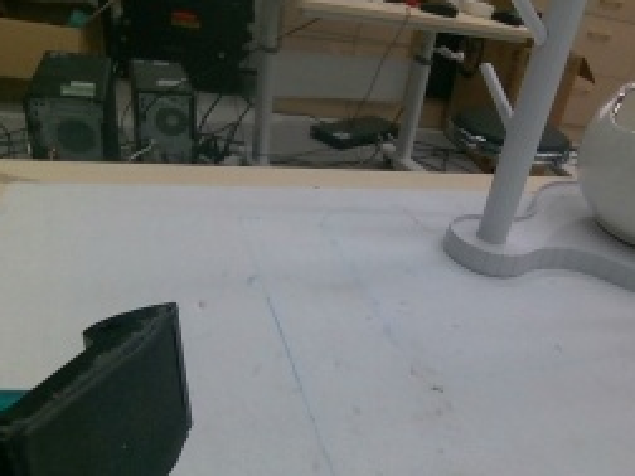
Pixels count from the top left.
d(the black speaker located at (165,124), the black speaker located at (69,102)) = 278 mm
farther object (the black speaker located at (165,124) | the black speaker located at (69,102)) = the black speaker located at (165,124)
